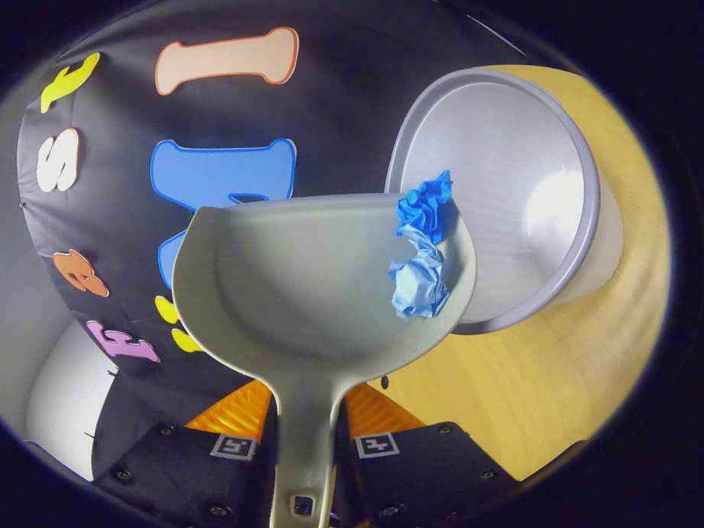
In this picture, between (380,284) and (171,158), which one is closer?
(380,284)

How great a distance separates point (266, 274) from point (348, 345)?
0.086 metres

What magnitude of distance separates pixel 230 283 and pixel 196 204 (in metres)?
0.427

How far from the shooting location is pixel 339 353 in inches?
6.05

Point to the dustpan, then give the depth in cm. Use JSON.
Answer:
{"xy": [306, 293], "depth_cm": 17.5}

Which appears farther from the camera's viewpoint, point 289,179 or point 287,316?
point 289,179

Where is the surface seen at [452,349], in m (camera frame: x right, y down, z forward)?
(0.235, 0.213, 0.493)

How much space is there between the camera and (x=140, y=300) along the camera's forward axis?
53.9 centimetres

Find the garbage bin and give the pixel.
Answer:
(505, 193)

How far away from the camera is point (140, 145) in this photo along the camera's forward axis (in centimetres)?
37.0

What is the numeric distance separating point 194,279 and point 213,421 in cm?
12.2

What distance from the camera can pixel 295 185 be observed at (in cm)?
48.3

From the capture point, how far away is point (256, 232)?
19.0 cm

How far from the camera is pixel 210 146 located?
0.417 meters

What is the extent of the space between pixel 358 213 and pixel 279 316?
0.361ft

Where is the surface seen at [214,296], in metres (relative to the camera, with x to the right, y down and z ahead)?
(-0.103, 0.028, 0.162)

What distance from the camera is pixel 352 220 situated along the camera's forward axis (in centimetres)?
19.5

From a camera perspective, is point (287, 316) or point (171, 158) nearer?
point (287, 316)

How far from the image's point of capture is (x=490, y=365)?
0.379 meters
